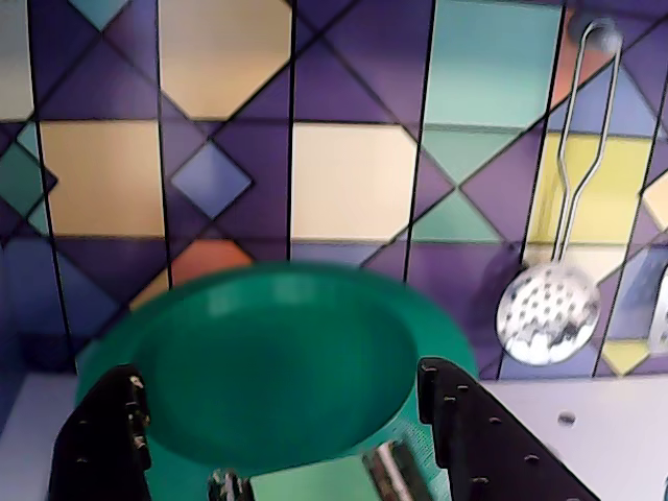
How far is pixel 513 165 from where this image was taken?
359 millimetres

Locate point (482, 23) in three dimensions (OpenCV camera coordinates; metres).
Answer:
(0.060, -0.108, 0.325)

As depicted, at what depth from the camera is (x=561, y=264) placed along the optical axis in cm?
37.4

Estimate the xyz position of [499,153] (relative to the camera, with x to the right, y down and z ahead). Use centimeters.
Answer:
(7.4, -4.9, 35.6)

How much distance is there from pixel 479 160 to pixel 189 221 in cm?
15.3

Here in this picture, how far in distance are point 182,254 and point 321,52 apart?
0.12 metres

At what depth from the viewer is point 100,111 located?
12.44 inches

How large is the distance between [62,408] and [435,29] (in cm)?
27.3

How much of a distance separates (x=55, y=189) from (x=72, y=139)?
2.8cm

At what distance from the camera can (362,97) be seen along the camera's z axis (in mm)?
332

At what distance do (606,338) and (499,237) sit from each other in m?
0.11

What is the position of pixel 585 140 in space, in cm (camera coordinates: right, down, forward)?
(12.1, -5.7, 35.9)

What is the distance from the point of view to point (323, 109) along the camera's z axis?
1.087 feet

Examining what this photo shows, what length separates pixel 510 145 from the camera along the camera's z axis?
13.96 inches

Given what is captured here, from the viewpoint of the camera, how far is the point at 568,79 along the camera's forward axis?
34.3 centimetres

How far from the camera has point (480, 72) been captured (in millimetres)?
336

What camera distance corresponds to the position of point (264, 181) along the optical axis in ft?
1.12

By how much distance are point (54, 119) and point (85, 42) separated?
0.04 metres
